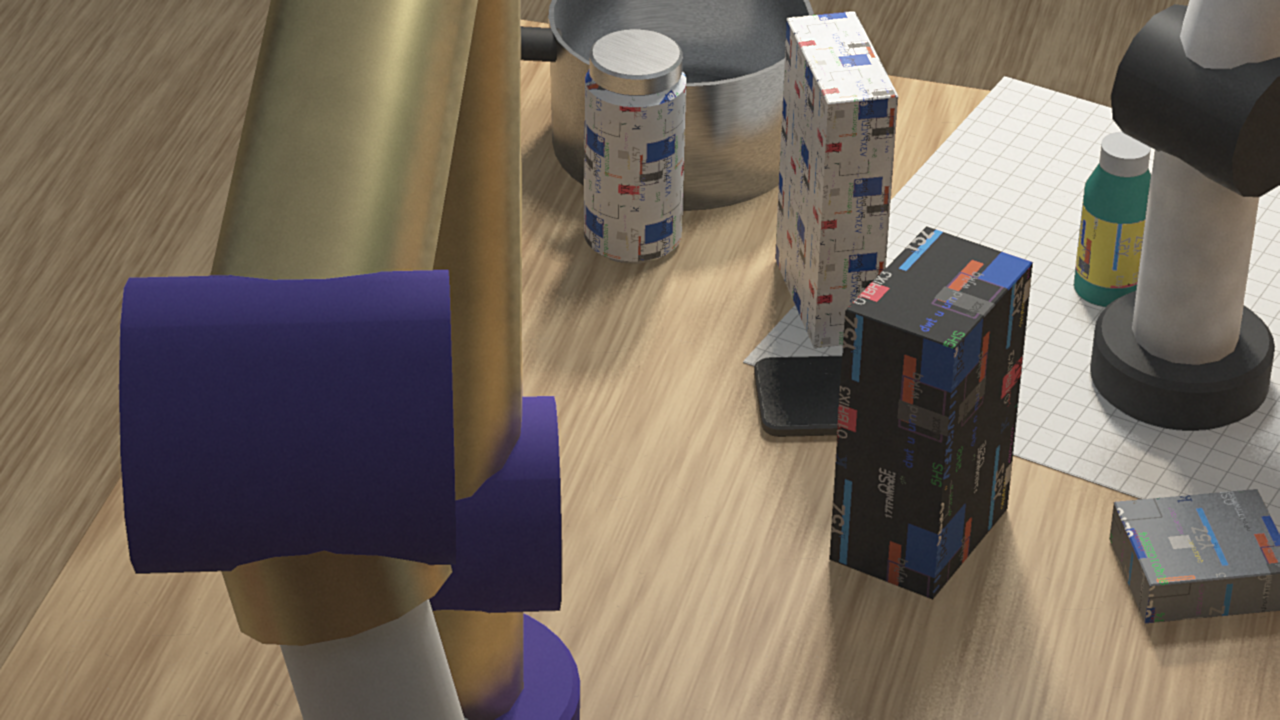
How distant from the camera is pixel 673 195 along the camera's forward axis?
2.113 meters

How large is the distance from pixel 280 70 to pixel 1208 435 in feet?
2.810

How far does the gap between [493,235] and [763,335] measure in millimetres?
523

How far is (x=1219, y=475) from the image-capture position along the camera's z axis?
197.3cm

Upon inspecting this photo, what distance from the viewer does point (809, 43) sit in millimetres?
2013

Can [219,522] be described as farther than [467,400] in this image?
No

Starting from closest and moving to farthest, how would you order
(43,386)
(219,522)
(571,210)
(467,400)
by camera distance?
(219,522)
(467,400)
(571,210)
(43,386)

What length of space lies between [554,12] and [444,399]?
1.038 meters

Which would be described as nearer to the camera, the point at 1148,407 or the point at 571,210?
the point at 1148,407

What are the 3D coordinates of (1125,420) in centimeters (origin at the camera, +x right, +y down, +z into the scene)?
(28.5, 3.5, 201.3)

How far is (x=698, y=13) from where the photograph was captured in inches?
89.95

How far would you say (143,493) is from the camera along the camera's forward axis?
119.1 centimetres

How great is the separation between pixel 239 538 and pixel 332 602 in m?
0.042

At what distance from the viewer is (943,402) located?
180.2cm

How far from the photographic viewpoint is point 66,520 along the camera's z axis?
10.840ft

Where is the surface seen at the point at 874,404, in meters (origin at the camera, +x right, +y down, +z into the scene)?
(0.125, 0.024, 1.828)

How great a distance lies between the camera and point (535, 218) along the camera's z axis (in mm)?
2174
